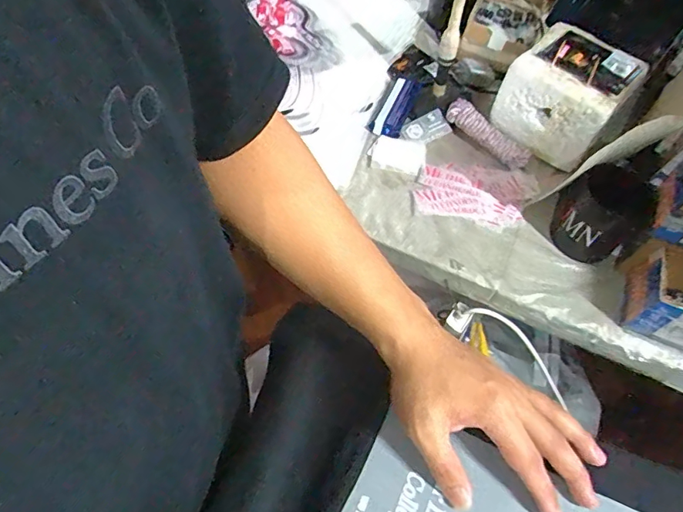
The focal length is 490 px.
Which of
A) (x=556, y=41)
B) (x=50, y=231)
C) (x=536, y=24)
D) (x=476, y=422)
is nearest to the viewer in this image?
(x=50, y=231)

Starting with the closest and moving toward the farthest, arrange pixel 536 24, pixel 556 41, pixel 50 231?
pixel 50 231 → pixel 556 41 → pixel 536 24

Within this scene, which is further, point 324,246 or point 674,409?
point 674,409

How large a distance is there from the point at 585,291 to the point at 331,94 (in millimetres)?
462

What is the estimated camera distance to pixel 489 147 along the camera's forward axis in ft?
2.316

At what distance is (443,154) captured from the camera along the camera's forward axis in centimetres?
72.2

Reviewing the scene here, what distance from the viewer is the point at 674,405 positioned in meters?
0.696

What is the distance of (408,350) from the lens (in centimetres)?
35.2

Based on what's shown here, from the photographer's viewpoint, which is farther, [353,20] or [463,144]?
[353,20]

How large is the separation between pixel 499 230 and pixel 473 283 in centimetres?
9.2

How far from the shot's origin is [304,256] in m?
0.359

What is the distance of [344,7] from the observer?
879mm

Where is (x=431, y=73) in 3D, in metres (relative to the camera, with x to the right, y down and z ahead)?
(0.142, -0.288, 0.778)

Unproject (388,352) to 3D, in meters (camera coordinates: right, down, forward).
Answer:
(0.034, 0.070, 0.361)

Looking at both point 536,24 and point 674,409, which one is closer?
point 674,409

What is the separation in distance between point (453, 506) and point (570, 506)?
83mm

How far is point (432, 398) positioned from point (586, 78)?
0.510 meters

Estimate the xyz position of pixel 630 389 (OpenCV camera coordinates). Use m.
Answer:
(0.426, 0.196, 0.727)

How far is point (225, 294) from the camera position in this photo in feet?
1.004

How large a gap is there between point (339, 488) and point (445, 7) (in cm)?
84.3

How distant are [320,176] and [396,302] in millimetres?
109

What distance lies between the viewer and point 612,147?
531 mm

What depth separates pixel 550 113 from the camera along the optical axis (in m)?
0.663
